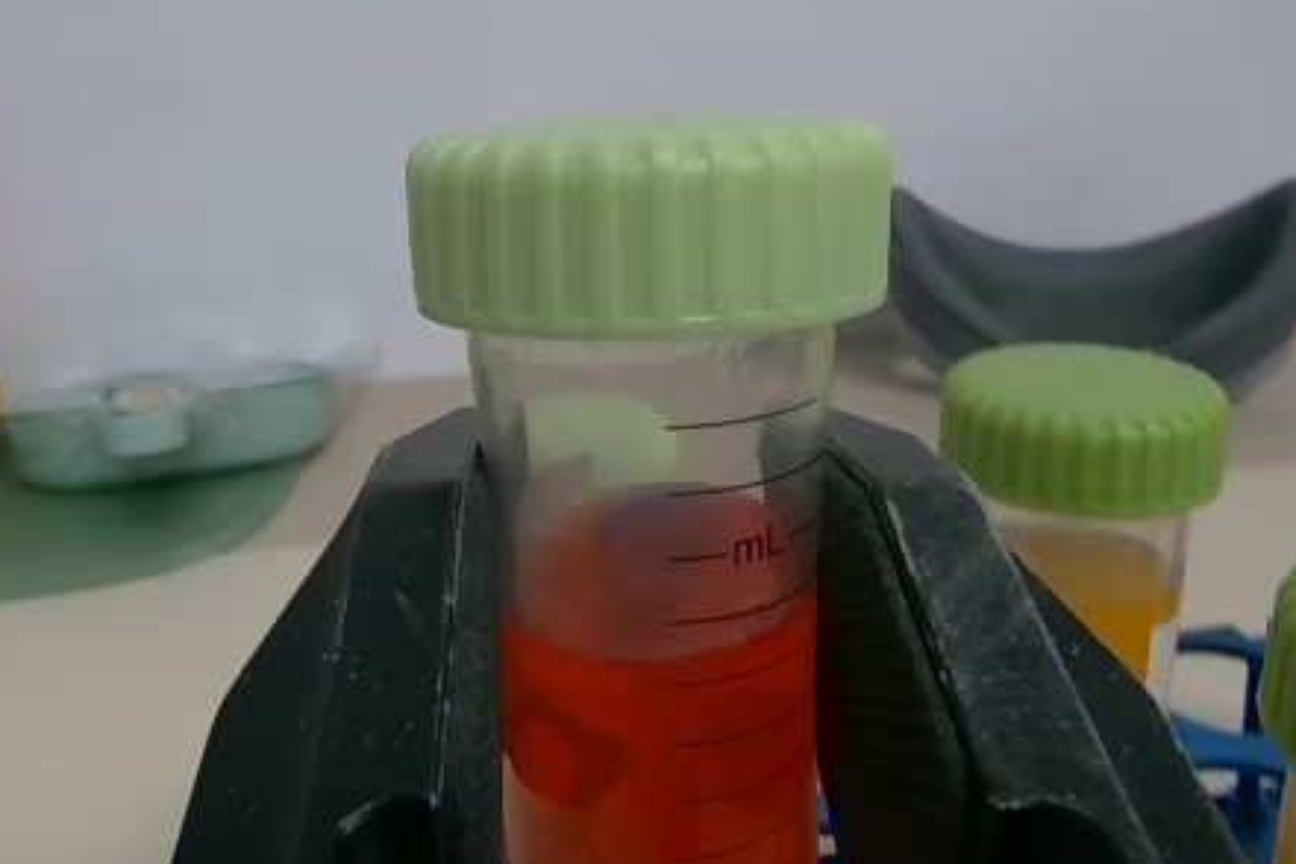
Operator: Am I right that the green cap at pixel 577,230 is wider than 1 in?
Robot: no
